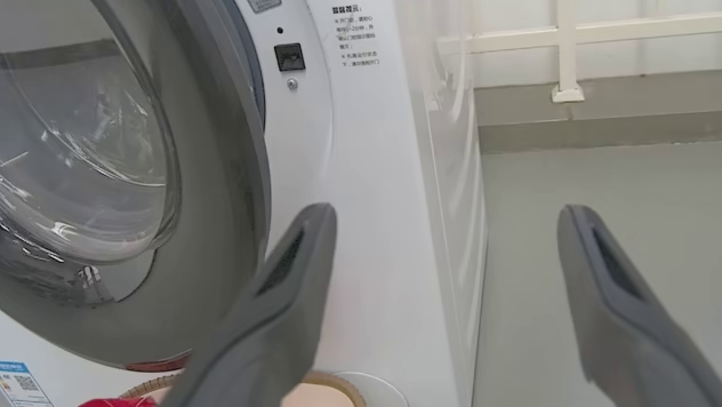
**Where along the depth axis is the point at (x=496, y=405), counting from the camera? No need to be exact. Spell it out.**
sixty-seven centimetres

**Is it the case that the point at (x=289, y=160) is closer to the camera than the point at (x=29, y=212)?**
yes

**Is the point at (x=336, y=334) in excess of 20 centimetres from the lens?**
yes

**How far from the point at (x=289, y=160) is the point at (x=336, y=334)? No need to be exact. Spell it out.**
eighteen centimetres

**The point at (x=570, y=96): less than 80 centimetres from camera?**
no

